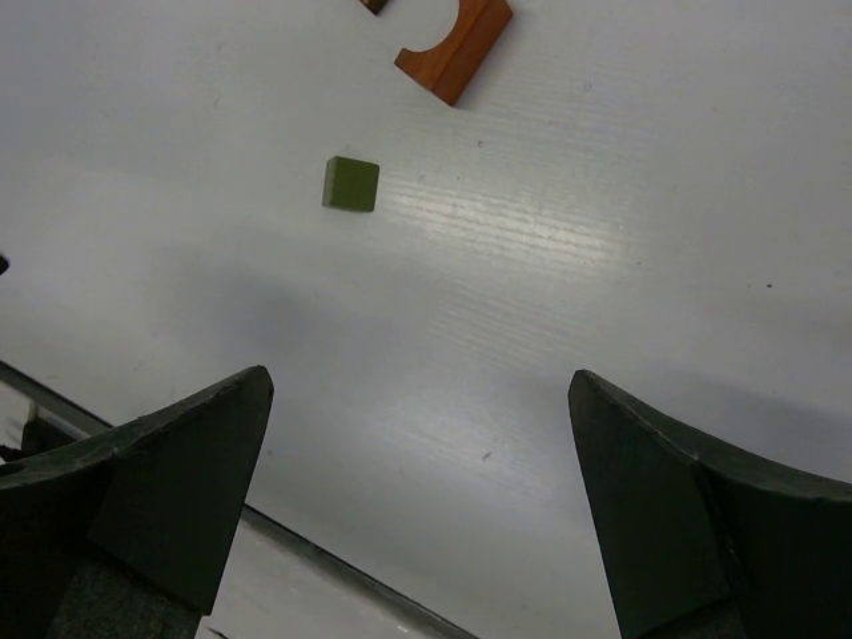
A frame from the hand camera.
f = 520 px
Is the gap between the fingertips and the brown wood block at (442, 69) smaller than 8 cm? no
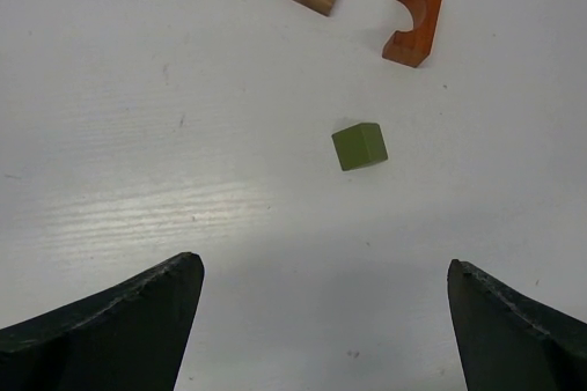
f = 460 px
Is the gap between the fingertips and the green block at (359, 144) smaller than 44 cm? yes
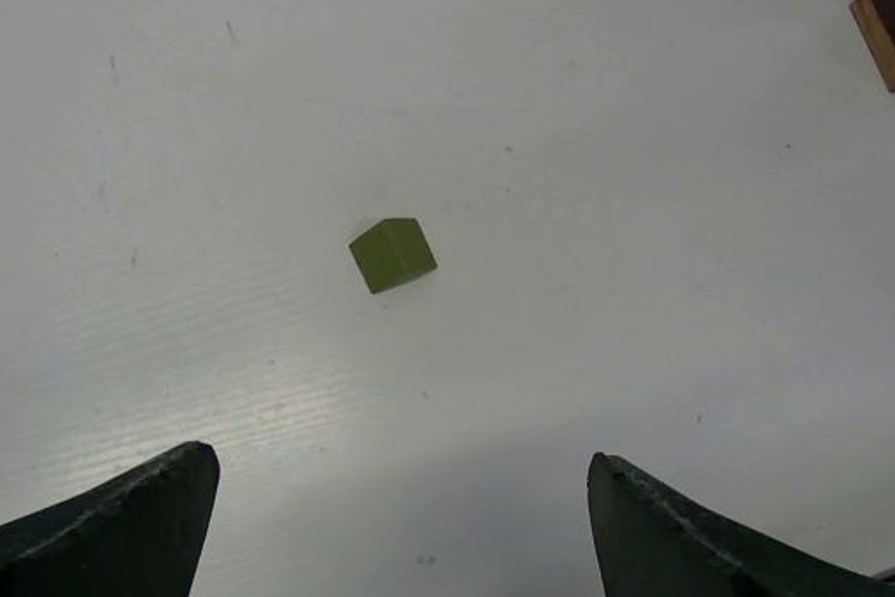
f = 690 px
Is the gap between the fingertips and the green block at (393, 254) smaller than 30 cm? yes
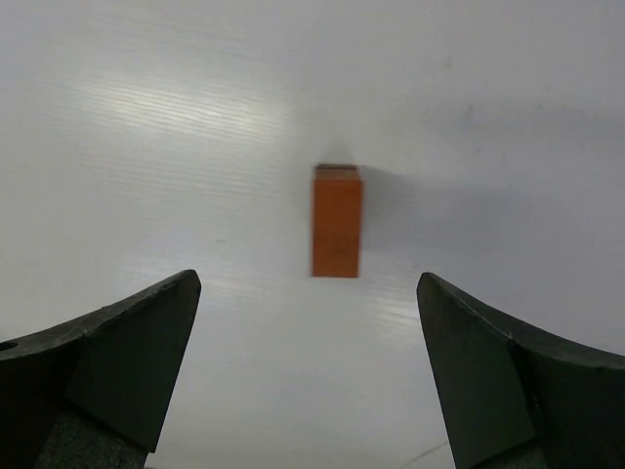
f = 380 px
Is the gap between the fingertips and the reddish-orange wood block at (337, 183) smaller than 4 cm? no
